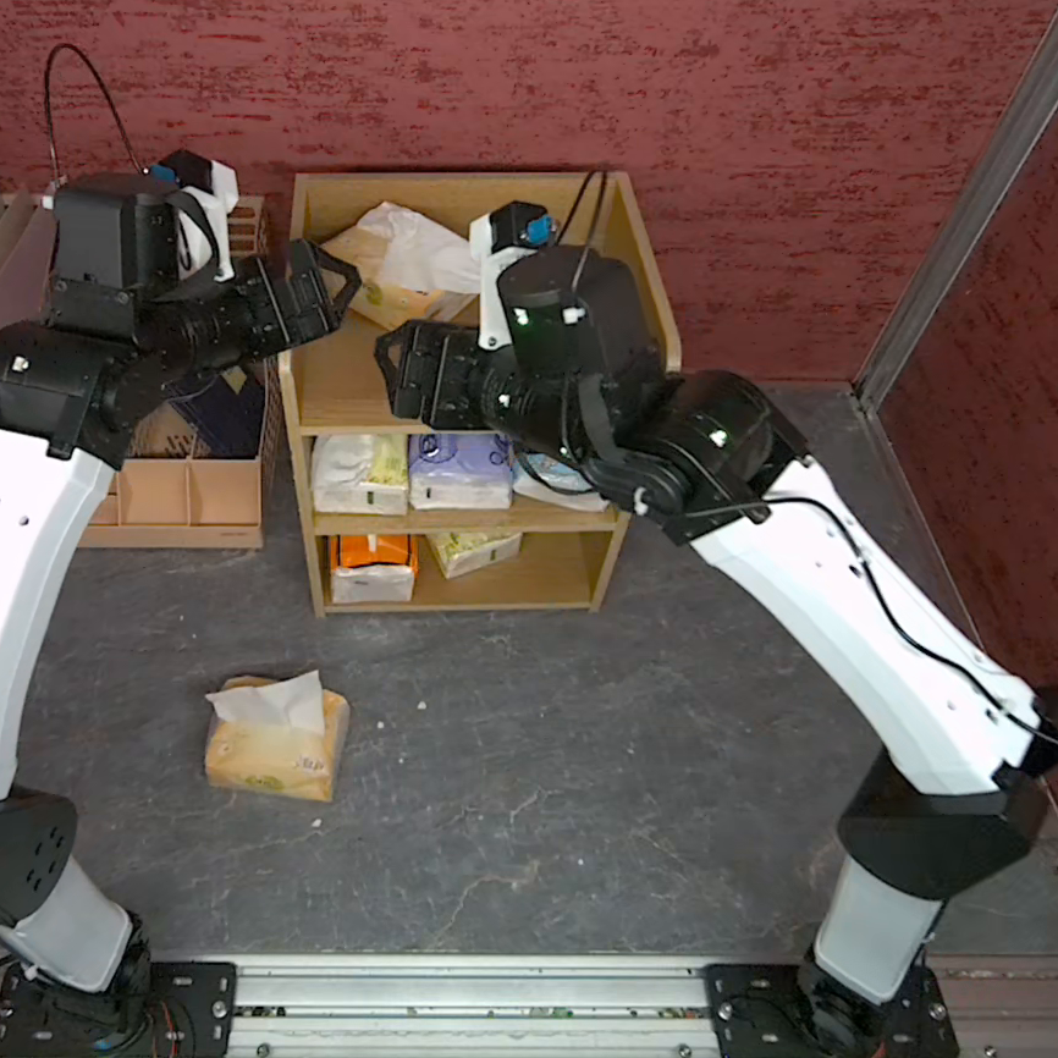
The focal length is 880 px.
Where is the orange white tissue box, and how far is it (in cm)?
(369, 569), 94.5 cm
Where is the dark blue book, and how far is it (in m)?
(224, 426), 1.064 m
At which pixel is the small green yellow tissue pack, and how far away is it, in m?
(485, 549), 0.989 m
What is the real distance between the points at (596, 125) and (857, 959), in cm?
81.1
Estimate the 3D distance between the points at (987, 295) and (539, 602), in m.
0.641
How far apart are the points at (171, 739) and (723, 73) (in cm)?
90.1
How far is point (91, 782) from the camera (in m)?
0.884
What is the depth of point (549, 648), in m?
0.982
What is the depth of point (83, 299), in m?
0.496
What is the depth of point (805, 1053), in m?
0.735
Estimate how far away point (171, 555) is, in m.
1.055
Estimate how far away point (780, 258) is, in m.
1.111
